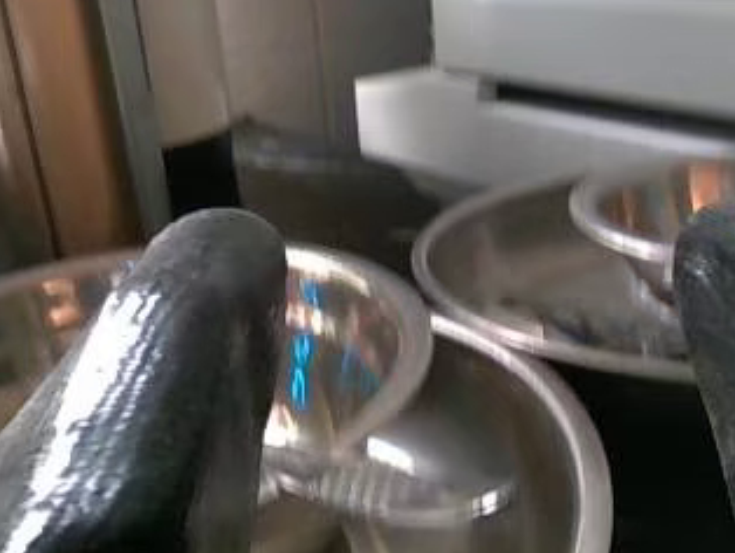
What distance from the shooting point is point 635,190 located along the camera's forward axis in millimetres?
340

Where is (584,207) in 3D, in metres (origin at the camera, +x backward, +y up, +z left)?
(-0.306, 0.023, -0.071)

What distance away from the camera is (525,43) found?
0.507m

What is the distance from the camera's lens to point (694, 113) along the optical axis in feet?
1.424

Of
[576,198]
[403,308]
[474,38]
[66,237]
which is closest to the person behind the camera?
[403,308]

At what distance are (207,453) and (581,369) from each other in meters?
0.189

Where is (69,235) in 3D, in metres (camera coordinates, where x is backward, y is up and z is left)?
(-0.378, 0.017, 0.121)

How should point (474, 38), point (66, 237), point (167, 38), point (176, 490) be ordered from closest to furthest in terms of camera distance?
1. point (176, 490)
2. point (66, 237)
3. point (167, 38)
4. point (474, 38)

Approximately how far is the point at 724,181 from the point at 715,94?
9.8 cm

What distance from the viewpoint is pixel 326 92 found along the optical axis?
2.353ft

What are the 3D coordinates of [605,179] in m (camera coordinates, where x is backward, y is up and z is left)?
(-0.339, 0.036, -0.086)

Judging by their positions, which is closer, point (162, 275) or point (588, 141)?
point (162, 275)

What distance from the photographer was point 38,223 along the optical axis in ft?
1.219

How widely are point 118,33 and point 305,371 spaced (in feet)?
0.670

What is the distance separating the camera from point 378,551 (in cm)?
19.6

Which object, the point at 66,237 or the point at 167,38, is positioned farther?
the point at 167,38

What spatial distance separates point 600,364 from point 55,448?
0.188 metres

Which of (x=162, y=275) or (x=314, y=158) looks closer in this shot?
(x=162, y=275)

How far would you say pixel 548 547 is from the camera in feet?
0.585

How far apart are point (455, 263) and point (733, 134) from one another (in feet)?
0.581

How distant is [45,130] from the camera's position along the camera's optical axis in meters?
0.363

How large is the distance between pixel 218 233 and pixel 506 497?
0.128m

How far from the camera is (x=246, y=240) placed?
0.086 meters
